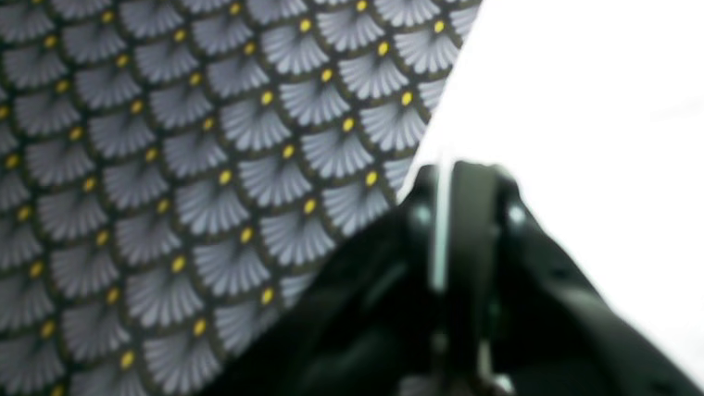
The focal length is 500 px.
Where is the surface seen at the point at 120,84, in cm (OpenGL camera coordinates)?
(-10.6, 5.3, -26.6)

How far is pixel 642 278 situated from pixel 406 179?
10.1cm

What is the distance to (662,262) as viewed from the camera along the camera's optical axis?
0.166 meters

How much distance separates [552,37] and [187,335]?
0.193 m

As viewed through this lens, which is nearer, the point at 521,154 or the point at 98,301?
the point at 521,154

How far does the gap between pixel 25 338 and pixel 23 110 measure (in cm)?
10.9

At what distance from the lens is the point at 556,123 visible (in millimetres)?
191

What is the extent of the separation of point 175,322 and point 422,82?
0.474 ft

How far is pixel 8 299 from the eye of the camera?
0.789 ft

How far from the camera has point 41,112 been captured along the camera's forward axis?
27.1 cm

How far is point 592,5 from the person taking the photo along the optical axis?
0.670 feet

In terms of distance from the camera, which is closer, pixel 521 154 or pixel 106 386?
pixel 521 154

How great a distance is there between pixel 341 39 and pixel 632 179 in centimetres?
14.6

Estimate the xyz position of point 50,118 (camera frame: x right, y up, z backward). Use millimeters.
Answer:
(-137, 36, -268)

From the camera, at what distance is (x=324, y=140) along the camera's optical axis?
9.05 inches

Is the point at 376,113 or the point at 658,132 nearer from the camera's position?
the point at 658,132

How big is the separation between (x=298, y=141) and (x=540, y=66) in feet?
0.357

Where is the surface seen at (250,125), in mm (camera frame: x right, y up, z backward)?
(-43, 32, -241)

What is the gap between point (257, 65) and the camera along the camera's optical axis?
252 mm

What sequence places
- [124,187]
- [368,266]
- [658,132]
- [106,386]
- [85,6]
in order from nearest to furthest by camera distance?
[368,266]
[658,132]
[106,386]
[124,187]
[85,6]

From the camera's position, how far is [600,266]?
0.558ft

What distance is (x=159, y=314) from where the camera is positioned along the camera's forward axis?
22.0cm

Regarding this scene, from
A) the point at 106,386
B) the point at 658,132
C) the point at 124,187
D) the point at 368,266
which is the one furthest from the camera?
the point at 124,187
